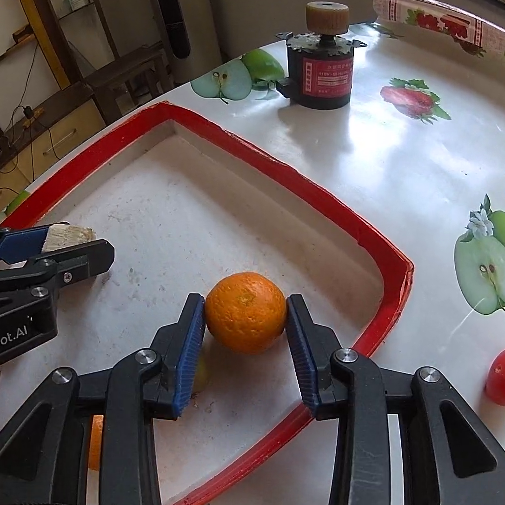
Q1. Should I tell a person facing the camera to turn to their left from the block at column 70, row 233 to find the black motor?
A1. yes

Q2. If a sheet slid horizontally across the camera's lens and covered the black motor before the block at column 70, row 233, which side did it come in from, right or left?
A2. right

